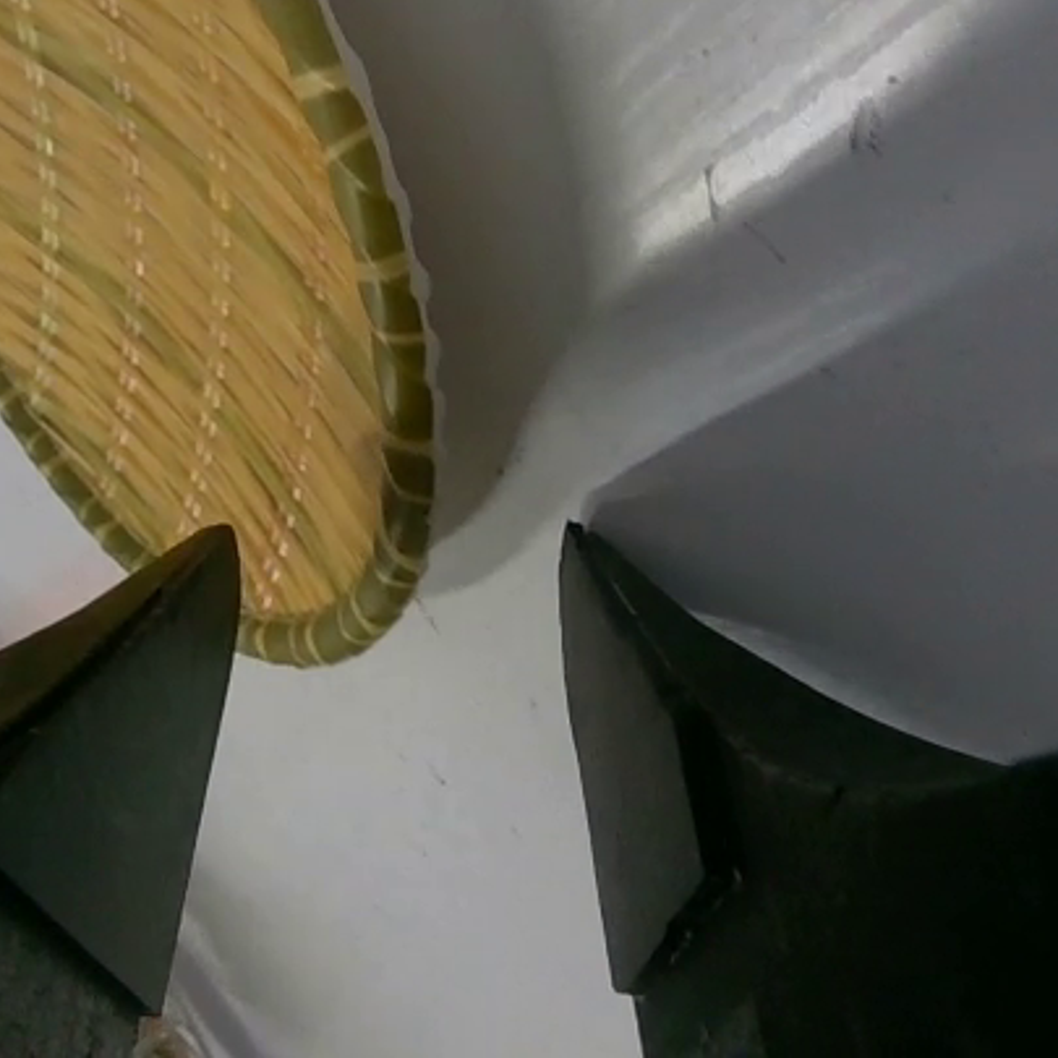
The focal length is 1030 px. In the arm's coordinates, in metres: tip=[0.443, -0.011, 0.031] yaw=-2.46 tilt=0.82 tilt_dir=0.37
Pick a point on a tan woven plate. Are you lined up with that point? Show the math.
Tan woven plate: at (113, 129)
Going straight down, the gripper lands at: (397, 553)
Offset right in the picture ≈ -0.076 m
Offset up in the picture ≈ 0.041 m
Picture right, in the arm's axes = (cos(yaw), sin(yaw)) = (cos(-2.46), sin(-2.46)) = (-0.777, -0.630)
Picture up, in the arm's axes = (-sin(yaw), cos(yaw)) = (0.630, -0.777)
Move = offset right × picture right + offset up × picture up = -0.076 × (-0.777, -0.630) + 0.041 × (0.630, -0.777) = (0.085, 0.016) m
New position = tip + move = (0.443, -0.011) + (0.085, 0.016) = (0.528, 0.005) m
Length of the move = √(0.085² + 0.016²) = 0.086 m
Lined up (within 0.02 m)? 0.086 ≥ 0.02, so no
